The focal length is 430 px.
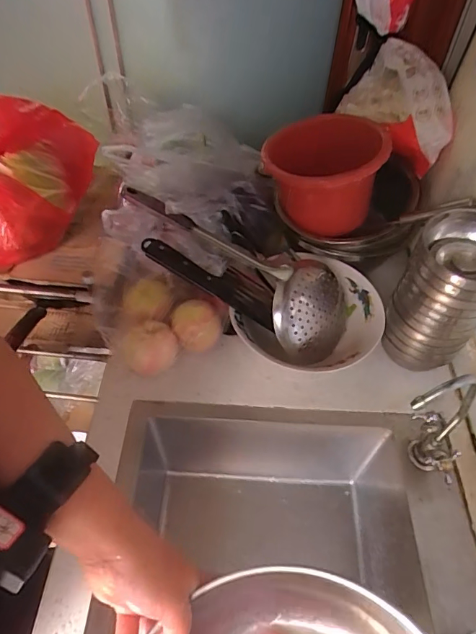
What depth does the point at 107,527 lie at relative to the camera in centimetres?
32.3

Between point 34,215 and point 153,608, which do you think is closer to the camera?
point 153,608

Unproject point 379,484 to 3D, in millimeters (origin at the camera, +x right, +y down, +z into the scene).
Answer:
(249, 294, 757)

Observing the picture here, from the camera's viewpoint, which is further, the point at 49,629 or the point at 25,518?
the point at 49,629

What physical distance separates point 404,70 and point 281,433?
596mm

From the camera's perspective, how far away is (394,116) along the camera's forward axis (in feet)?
2.257

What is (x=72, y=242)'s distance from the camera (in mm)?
755

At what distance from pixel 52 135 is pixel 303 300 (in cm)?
48.0

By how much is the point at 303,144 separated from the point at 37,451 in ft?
2.071

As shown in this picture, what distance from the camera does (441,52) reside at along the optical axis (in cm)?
75.6

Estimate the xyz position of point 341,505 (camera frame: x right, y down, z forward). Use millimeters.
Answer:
(171, 312, 713)

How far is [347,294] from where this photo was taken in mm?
709

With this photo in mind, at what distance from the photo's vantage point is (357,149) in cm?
72.0

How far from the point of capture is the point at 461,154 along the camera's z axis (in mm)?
651

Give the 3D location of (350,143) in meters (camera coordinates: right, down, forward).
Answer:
(0.189, -0.290, 0.722)

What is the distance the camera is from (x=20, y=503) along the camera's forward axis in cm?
30.0

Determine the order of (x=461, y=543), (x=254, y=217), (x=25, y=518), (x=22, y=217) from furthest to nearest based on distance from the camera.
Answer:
(x=254, y=217) → (x=22, y=217) → (x=461, y=543) → (x=25, y=518)

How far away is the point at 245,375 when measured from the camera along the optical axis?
0.654 metres

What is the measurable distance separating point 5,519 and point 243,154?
2.085ft

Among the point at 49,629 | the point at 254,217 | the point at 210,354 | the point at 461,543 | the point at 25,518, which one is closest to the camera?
the point at 25,518

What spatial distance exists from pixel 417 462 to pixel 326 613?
0.917ft

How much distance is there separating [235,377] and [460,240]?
35.7 cm
